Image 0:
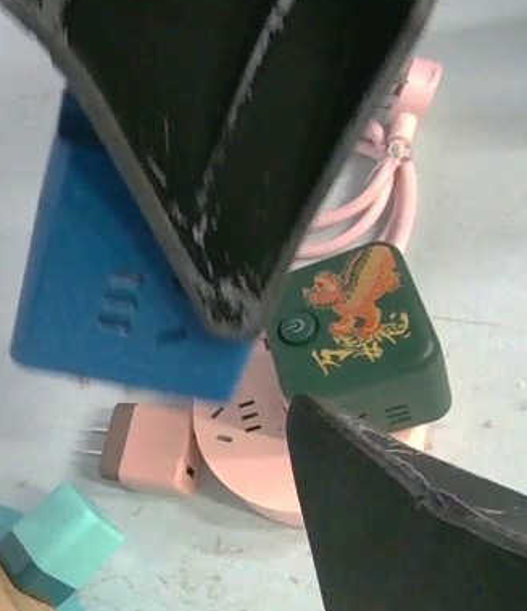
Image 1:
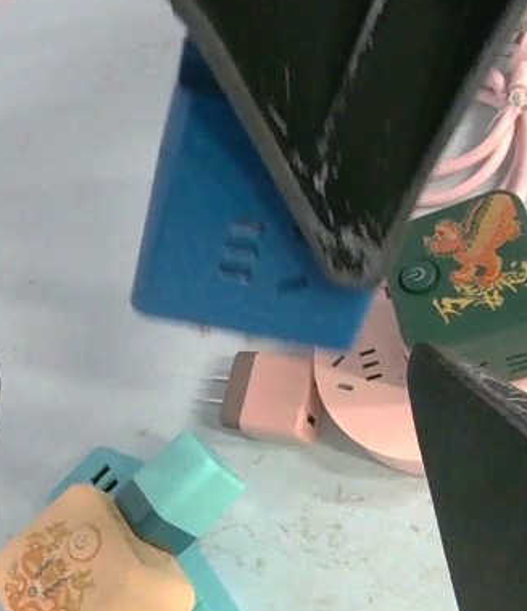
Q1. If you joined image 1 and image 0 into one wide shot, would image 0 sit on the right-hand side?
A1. yes

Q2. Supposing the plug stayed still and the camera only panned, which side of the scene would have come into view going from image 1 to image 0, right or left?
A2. right

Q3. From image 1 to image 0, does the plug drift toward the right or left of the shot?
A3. left

